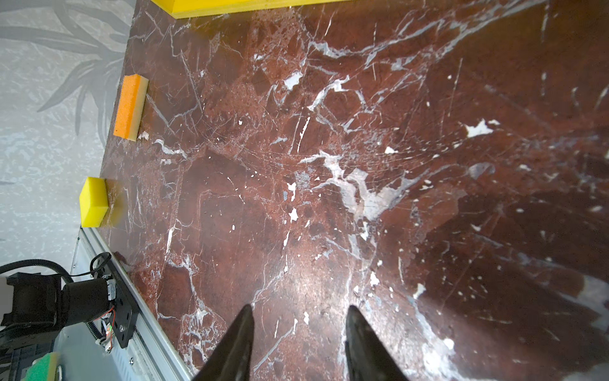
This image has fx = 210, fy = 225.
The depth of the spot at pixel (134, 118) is 16.3 inches.
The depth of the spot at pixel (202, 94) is 12.0 inches.
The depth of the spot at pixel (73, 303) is 13.1 inches.
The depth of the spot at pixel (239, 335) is 2.9 inches.
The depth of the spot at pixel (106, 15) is 20.4 inches.
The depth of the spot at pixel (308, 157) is 7.6 inches.
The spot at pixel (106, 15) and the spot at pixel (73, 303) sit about 23.8 inches from each other.
